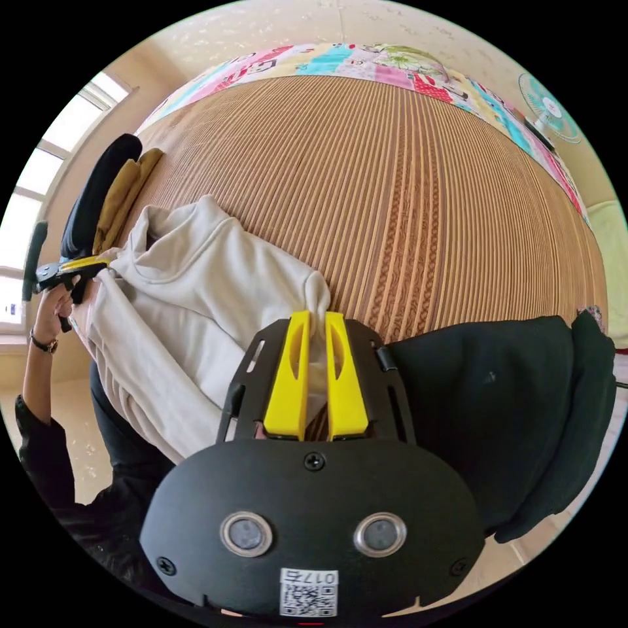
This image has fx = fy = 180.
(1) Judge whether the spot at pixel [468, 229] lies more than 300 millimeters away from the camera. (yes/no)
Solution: no
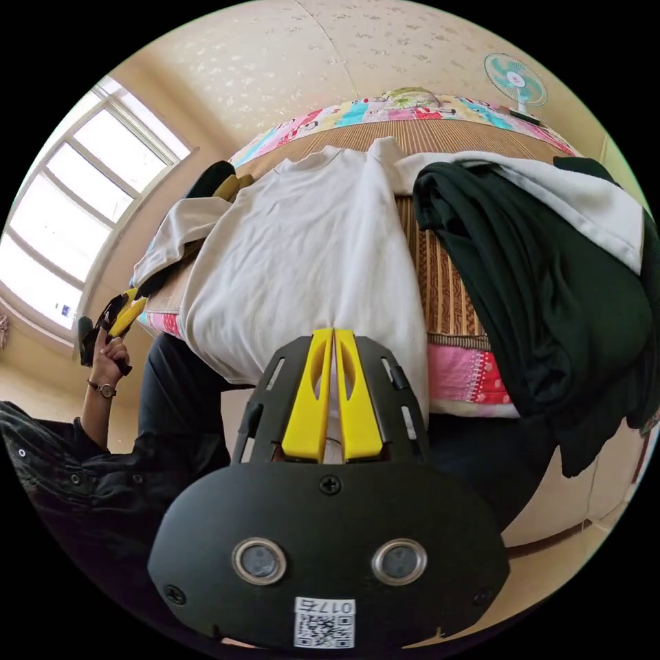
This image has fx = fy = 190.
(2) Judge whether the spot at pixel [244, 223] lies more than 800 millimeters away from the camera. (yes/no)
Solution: no
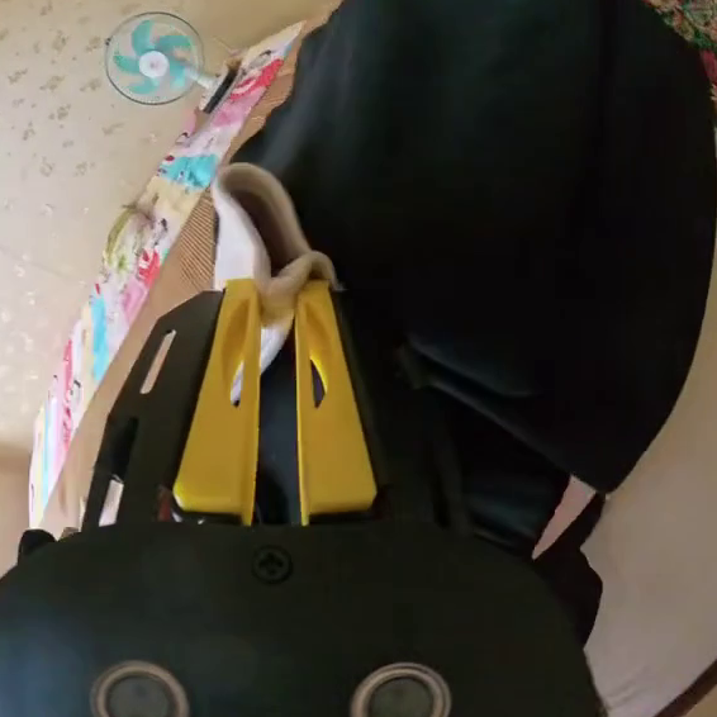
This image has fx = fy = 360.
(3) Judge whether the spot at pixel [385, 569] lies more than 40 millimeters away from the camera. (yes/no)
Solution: yes
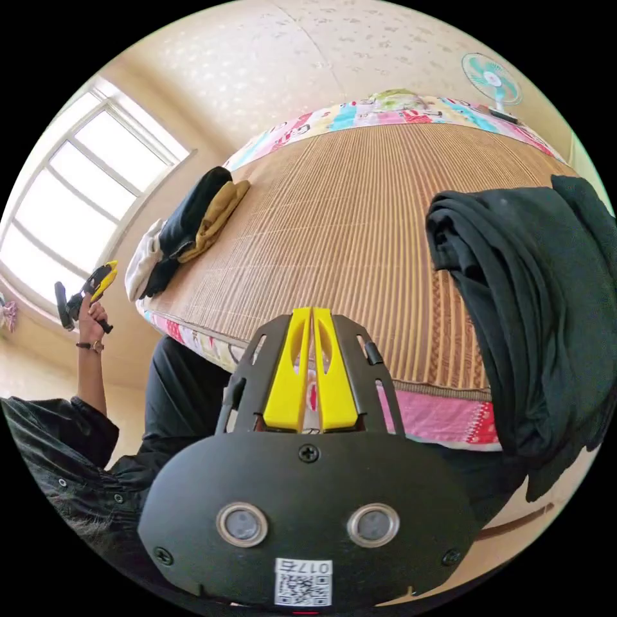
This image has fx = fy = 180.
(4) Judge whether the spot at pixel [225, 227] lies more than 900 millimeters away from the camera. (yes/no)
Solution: no
